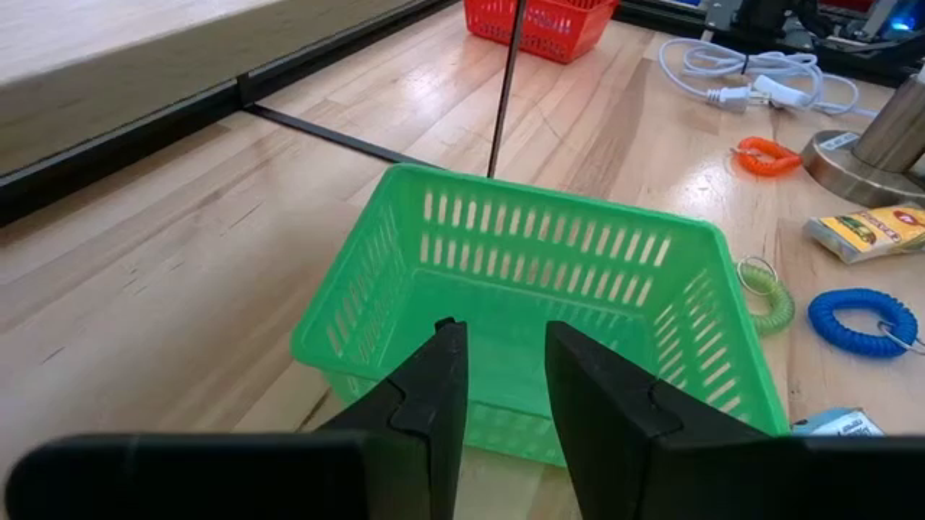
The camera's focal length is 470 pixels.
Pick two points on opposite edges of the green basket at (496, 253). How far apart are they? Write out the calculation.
Physical size ≈ 15.7 cm
Opposite edges: (324, 281), (766, 370)
Size in the image = √((766 − 324)² + (370 − 281)²) = 451 px
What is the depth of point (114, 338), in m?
0.21
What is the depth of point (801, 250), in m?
0.30
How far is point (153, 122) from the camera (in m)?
0.32
